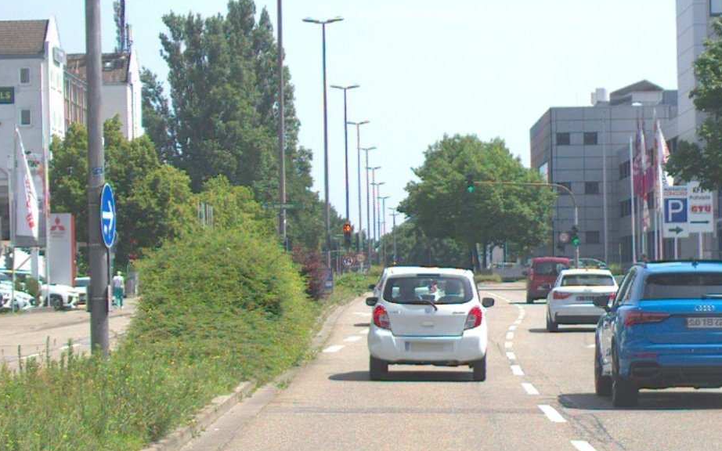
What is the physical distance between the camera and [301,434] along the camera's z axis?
2491 centimetres

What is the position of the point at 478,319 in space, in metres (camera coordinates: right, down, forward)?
(1.56, 1.24, 35.46)

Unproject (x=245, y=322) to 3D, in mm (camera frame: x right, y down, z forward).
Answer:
(-1473, 1241, 34307)

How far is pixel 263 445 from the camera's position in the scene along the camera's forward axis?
76.7 feet

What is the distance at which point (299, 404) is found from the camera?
30.3m

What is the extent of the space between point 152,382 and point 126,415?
2.04 m

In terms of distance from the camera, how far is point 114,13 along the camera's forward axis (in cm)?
2503

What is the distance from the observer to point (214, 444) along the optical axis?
75.8ft

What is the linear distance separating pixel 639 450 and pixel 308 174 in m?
39.5

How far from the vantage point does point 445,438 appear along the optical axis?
80.9 ft

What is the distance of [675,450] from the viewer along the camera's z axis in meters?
22.9

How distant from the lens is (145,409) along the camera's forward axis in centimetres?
2019

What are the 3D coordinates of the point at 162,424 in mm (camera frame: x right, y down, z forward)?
(-1551, 1553, 21010)

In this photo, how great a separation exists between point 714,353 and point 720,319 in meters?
0.36

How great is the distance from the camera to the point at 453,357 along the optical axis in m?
35.4
